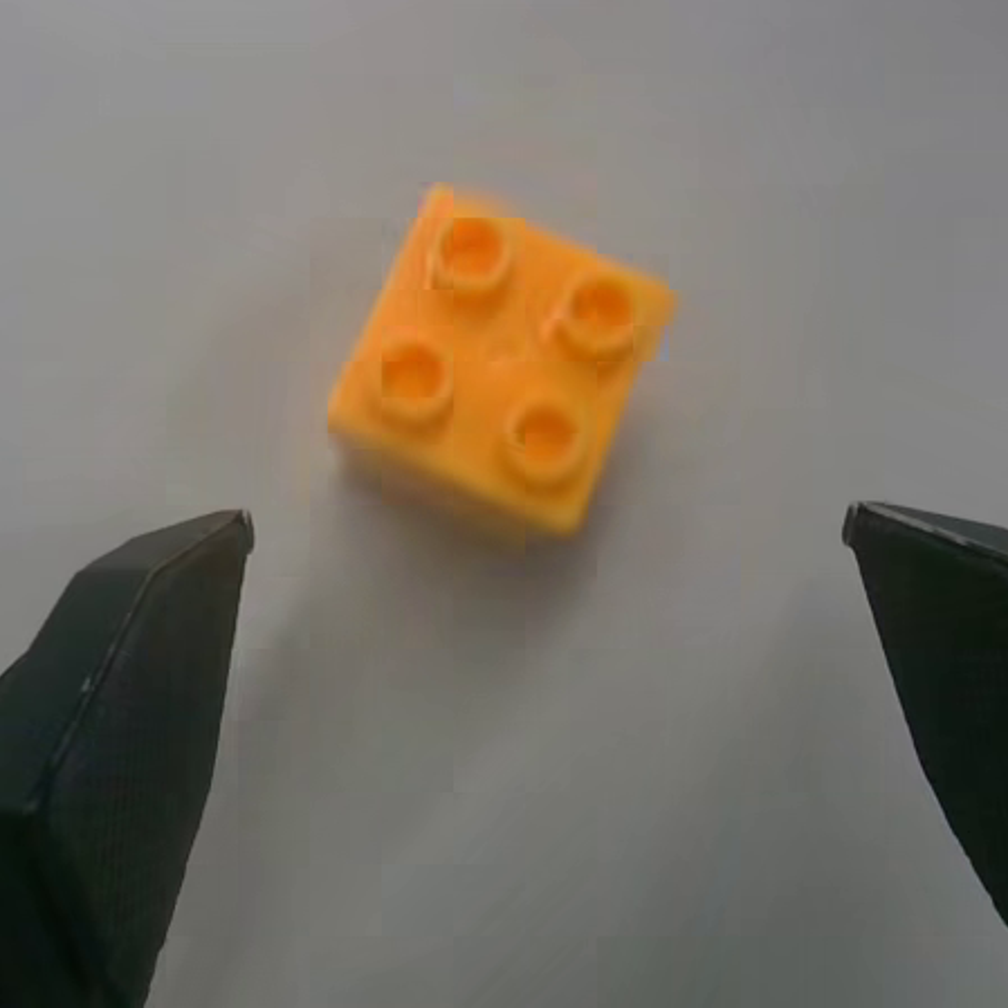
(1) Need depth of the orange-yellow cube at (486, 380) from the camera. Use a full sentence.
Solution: In camera coordinates, the orange-yellow cube at (486, 380) has a depth of 10.6 centimetres.
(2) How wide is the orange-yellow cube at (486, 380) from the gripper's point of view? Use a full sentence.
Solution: The orange-yellow cube at (486, 380) is approximately 3.2 centimetres in width.
